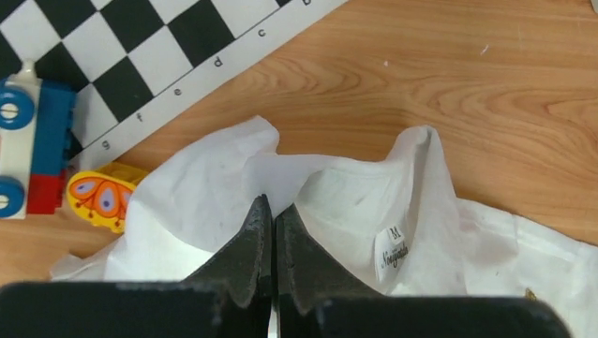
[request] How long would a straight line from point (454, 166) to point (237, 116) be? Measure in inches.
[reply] 6.2
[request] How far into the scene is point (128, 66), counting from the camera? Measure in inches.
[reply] 11.4
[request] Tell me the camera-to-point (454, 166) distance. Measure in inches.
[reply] 11.4
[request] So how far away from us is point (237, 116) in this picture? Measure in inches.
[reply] 11.6
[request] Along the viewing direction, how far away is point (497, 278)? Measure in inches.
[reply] 11.1
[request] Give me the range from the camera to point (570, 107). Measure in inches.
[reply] 10.8
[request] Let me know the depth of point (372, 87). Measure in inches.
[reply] 11.1
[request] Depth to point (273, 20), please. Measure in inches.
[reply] 10.8
